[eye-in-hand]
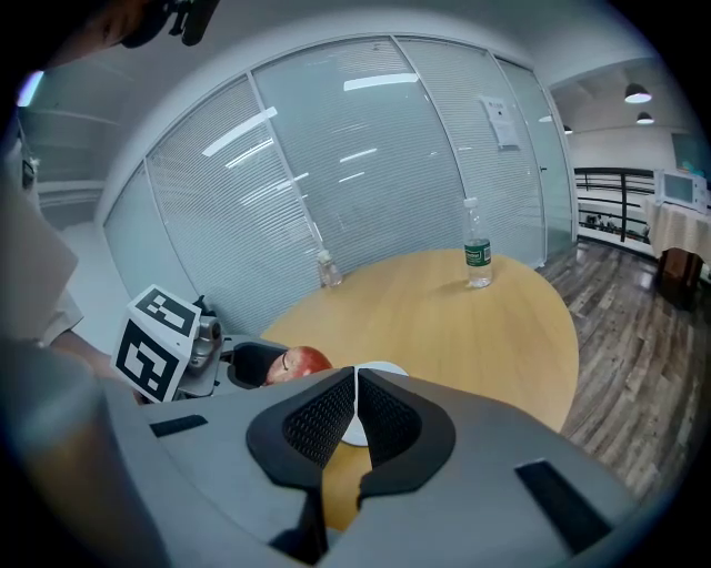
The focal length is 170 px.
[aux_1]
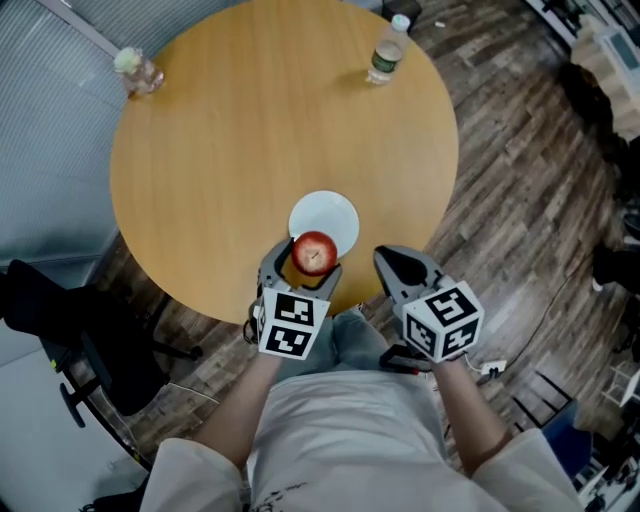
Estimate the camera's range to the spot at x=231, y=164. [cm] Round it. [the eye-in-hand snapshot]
77
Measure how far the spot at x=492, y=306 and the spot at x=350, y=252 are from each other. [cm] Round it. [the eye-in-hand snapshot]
85
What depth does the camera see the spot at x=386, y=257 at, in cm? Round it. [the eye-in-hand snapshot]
108
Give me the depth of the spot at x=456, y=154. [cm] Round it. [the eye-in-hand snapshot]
89
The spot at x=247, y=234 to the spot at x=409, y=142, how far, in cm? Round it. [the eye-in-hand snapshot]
119
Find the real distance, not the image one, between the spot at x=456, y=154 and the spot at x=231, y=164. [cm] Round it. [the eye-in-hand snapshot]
149
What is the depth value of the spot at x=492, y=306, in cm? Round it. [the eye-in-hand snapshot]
31
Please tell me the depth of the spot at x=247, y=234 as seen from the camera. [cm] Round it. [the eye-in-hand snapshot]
93
